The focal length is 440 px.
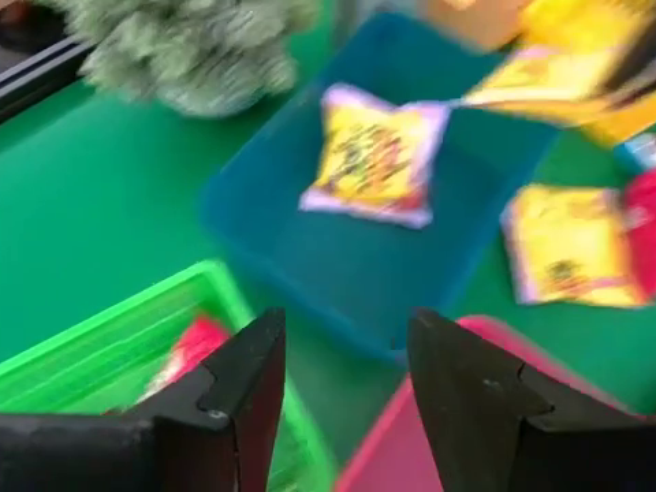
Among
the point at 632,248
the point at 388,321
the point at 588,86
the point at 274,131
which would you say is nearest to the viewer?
the point at 588,86

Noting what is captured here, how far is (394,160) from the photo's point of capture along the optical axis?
0.271m

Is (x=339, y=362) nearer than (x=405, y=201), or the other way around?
(x=339, y=362)

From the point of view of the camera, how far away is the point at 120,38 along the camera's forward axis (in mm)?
207

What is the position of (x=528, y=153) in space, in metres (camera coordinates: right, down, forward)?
(0.118, -0.054, 0.272)

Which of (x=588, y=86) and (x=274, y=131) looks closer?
(x=588, y=86)

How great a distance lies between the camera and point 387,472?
0.226 metres

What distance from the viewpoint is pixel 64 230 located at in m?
0.266

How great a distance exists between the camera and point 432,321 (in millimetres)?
95

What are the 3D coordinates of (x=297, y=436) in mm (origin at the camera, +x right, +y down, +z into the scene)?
(-13, 80, 183)

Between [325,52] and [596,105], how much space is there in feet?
0.718

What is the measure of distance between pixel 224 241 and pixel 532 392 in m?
0.160

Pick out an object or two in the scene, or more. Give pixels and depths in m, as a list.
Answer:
- green bin [94,357]: 0.204 m
- blue bin [397,260]: 0.277 m

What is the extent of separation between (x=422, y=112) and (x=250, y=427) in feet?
0.785

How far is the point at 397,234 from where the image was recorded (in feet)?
0.931

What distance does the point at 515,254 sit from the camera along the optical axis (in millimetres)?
277

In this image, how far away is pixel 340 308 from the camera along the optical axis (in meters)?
0.261

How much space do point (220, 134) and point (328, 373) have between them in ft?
0.585
